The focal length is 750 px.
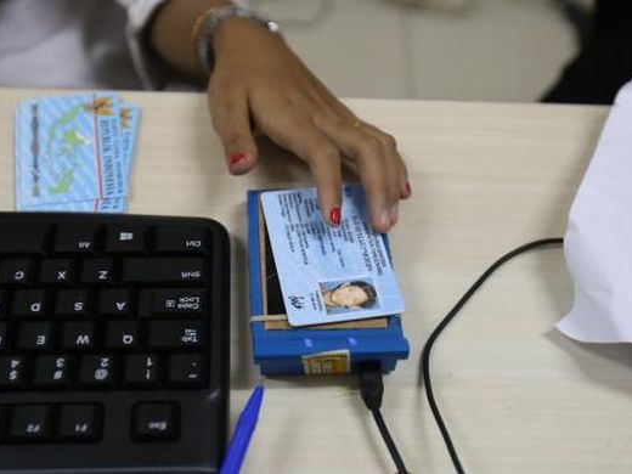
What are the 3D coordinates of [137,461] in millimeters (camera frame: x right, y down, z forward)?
(-86, 108, 355)

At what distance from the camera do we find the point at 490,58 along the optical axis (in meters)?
1.07

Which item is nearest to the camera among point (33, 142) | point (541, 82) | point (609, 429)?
point (609, 429)

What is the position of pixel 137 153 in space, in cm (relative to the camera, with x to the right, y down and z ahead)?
(-12, -6, 52)

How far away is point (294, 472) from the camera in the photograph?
0.39m

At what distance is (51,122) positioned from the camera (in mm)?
526

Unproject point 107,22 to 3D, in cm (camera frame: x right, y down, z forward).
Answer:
(-20, -21, 72)

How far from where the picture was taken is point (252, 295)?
0.42 m

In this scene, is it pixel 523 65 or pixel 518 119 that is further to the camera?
pixel 523 65

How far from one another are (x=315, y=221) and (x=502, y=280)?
12 centimetres

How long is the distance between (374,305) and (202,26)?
0.29m

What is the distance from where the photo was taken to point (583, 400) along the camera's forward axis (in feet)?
1.41

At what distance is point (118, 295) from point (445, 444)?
192 mm

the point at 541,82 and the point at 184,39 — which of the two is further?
the point at 541,82

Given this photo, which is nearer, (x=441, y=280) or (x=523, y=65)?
(x=441, y=280)

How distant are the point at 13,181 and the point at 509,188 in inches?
13.3

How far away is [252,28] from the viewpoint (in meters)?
0.58

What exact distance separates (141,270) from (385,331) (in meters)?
0.14

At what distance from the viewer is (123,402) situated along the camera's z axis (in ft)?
1.20

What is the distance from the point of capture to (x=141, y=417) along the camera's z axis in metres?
0.36

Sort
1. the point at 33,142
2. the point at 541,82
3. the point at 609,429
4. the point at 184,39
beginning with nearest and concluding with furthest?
1. the point at 609,429
2. the point at 33,142
3. the point at 184,39
4. the point at 541,82

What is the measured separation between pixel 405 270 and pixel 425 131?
0.12 metres

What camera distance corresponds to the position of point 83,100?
0.54 m
